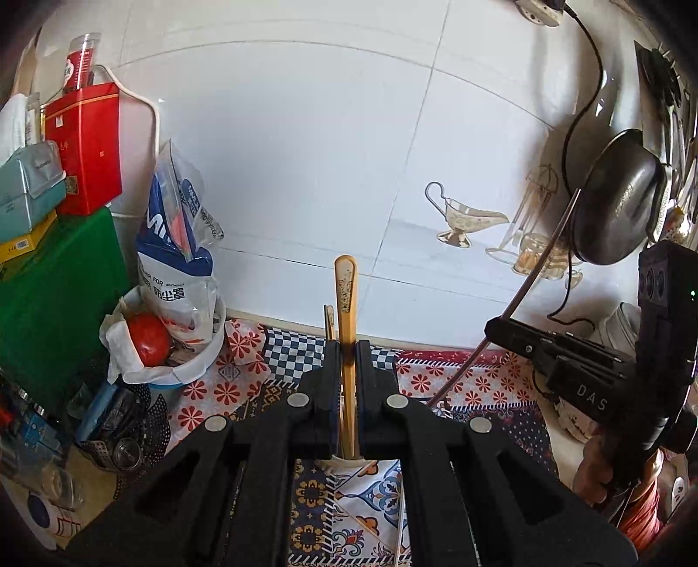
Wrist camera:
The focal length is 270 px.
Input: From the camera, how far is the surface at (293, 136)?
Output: Around 27.7 cm
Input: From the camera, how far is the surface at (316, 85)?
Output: Around 23.8 cm
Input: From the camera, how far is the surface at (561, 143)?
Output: Around 24.2 cm
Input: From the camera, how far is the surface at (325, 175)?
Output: Around 30.6 cm
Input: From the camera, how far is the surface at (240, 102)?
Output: Around 24.7 cm
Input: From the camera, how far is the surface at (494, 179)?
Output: Around 29.2 cm
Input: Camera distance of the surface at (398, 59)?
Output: Around 21.4 cm
